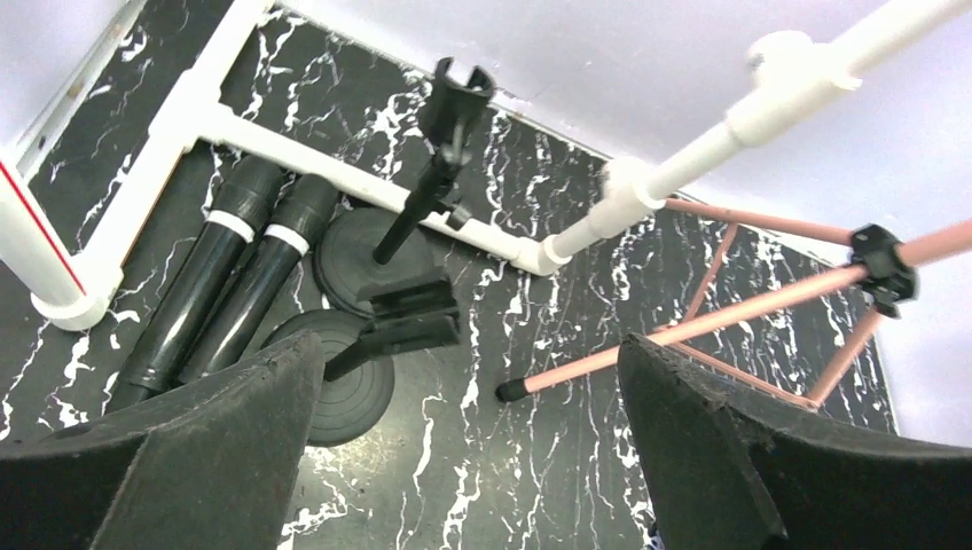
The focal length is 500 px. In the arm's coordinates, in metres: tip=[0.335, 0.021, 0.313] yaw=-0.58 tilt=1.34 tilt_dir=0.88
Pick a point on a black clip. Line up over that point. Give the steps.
Black clip: at (888, 283)
Where the gripper would land: (306, 444)
Offset right in the picture ≈ 0.363 m
Offset up in the picture ≈ 0.107 m
Picture right, in the arm's axes = (cos(yaw), sin(yaw)) = (cos(-0.58), sin(-0.58)) = (0.836, -0.548)
Picture up, in the arm's axes = (-sin(yaw), cos(yaw)) = (0.548, 0.836)
Move = offset right * picture right + offset up * picture up = 0.363 * (0.836, -0.548) + 0.107 * (0.548, 0.836) = (0.362, -0.109) m
Goal = tip + move = (0.335, 0.021) + (0.362, -0.109) = (0.697, -0.088) m
Length of the move = sqrt(0.362^2 + (-0.109)^2) = 0.378 m
Already lined up (within 0.02 m)? 0.378 >= 0.02, so no
